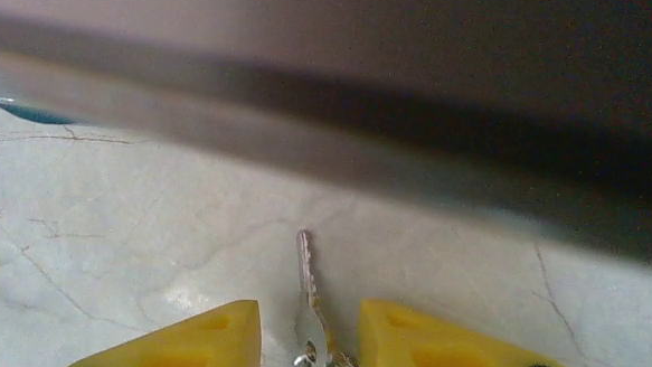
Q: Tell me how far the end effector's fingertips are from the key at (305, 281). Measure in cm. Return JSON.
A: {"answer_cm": 1.1}
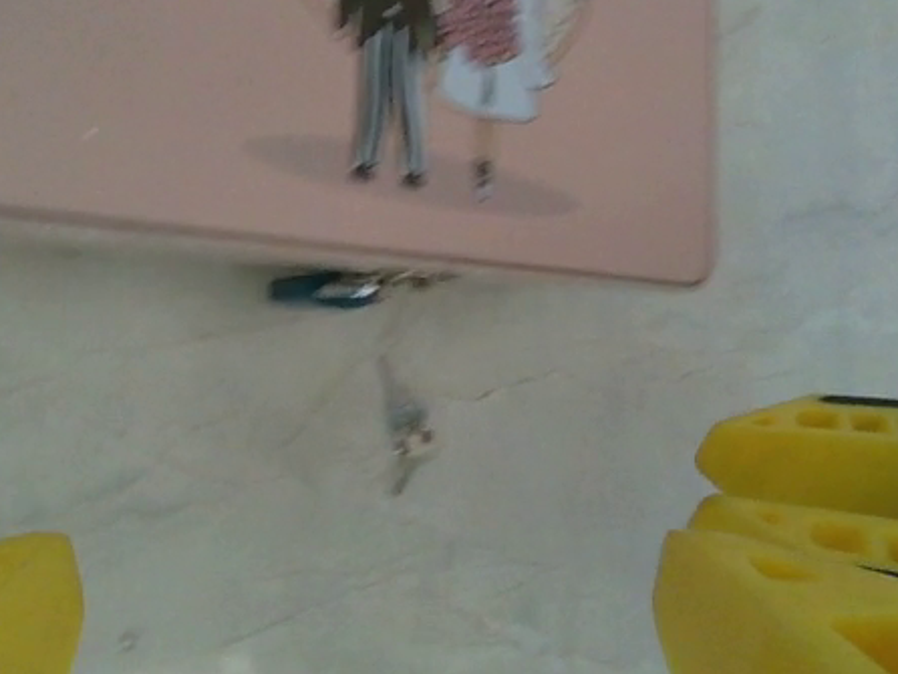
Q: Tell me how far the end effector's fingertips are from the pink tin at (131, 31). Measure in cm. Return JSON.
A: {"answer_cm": 11.3}
